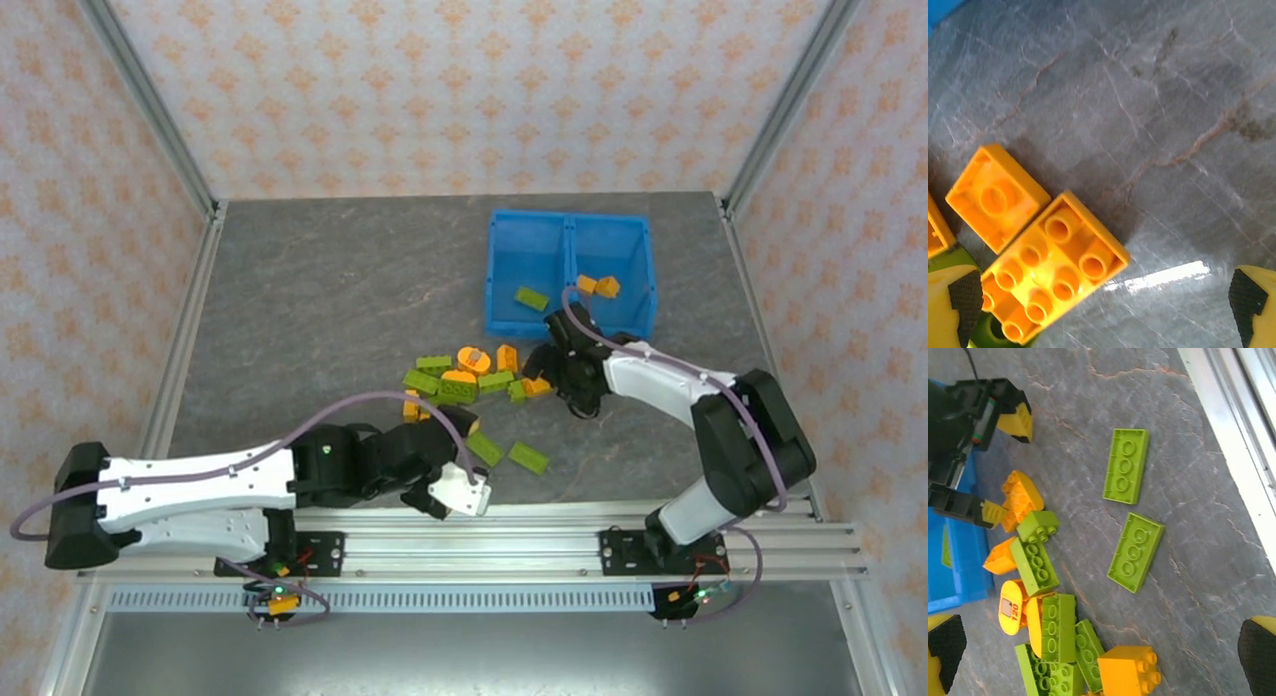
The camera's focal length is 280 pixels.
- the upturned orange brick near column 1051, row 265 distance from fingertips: 20 millimetres
